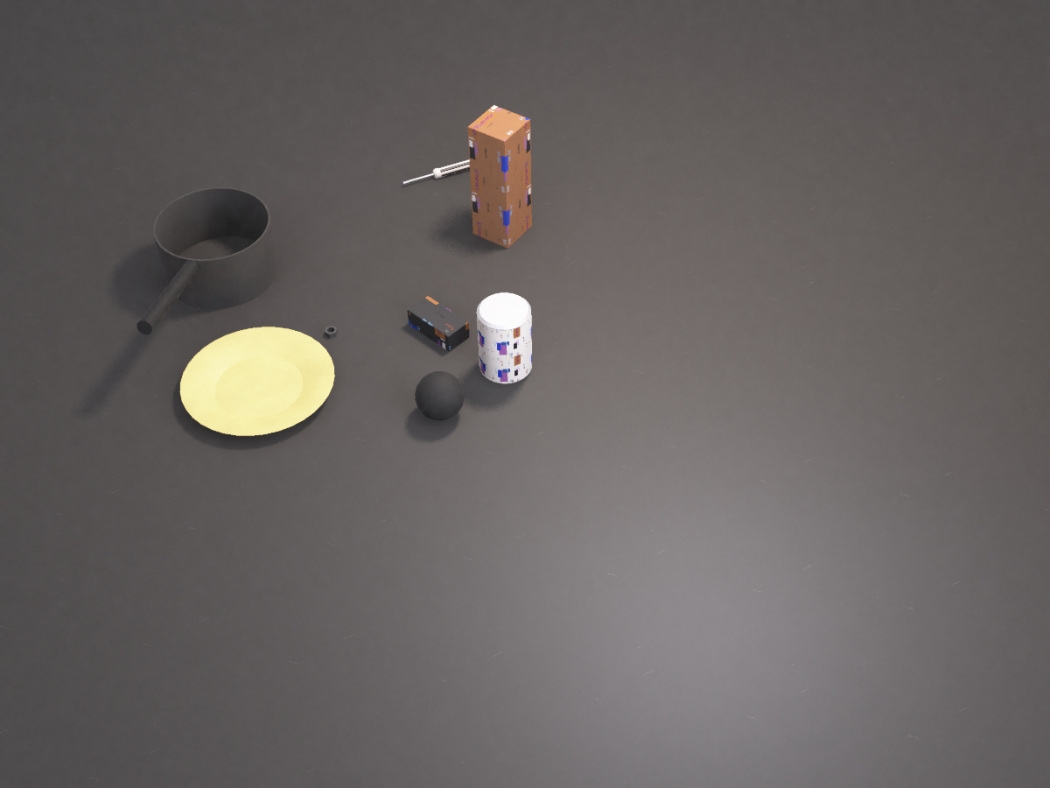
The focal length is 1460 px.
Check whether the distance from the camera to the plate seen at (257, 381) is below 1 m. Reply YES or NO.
NO

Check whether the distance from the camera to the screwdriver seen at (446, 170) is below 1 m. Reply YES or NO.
NO

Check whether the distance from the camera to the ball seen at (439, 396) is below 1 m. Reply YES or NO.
NO

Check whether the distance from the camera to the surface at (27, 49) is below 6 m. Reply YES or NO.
YES

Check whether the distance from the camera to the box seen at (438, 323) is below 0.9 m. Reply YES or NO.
NO

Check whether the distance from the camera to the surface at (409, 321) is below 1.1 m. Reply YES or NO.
NO

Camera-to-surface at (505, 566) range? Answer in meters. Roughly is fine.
1.8

